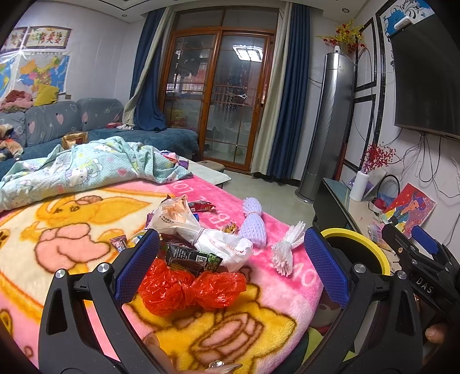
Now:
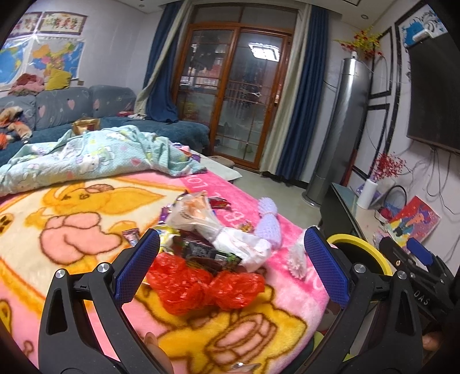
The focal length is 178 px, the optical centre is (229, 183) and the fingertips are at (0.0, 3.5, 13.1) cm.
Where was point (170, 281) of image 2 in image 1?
[150, 282]
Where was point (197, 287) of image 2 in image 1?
[177, 287]
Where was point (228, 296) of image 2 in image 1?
[209, 296]
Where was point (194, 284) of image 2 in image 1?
[174, 284]
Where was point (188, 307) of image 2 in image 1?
[170, 307]
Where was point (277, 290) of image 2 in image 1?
[262, 288]
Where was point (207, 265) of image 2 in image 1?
[189, 266]
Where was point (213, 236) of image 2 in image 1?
[195, 238]
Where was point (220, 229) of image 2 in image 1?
[201, 231]
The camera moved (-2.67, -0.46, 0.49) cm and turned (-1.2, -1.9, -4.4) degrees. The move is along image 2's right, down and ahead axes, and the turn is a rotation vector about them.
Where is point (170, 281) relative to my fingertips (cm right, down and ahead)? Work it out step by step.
Same point in image 1: (150, 282)
Lens distortion: too large to triangulate
Depth by eye ≈ 16.0 cm
Right of the camera ≈ -6.3 cm
Down from the camera ≈ 10.5 cm
From the fingertips = (right, down, depth) - fingertips = (-6.3, 10.5, 16.0) - (0.0, 3.5, 13.1) = (-6.3, 7.0, 2.9) cm
Would the fingertips close on that exact spot? no
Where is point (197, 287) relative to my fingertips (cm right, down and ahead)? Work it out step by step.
Same point in image 1: (177, 287)
Lens distortion: too large to triangulate
Depth by eye ≈ 16.8 cm
Right of the camera ≈ -3.5 cm
Down from the camera ≈ 11.4 cm
From the fingertips = (right, down, depth) - fingertips = (-3.5, 11.4, 16.8) - (0.0, 3.5, 13.1) = (-3.5, 7.9, 3.7) cm
Would the fingertips close on that exact spot? no
